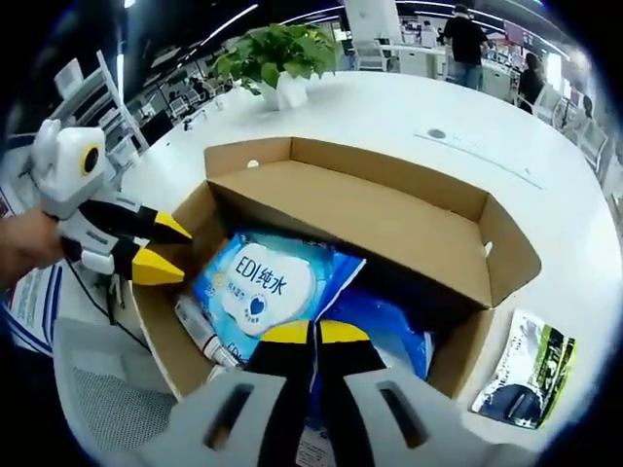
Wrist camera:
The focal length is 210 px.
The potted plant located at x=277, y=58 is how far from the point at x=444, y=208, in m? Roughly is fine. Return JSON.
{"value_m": 0.53}
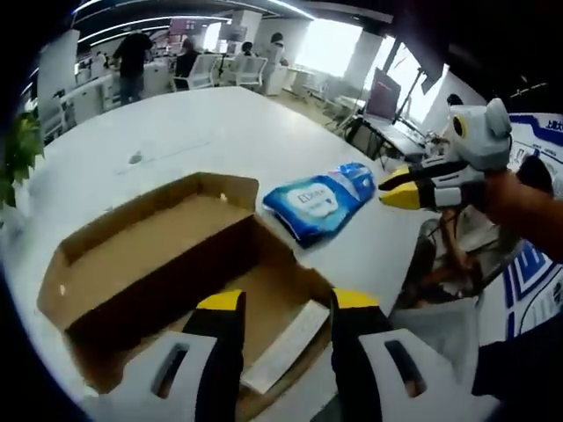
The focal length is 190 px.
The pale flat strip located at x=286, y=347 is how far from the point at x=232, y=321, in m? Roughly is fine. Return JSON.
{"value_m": 0.11}
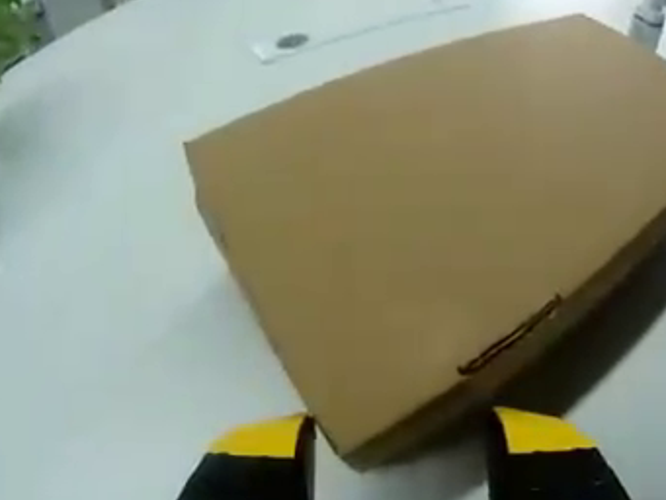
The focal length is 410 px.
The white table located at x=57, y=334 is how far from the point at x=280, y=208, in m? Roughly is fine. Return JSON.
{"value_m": 0.22}
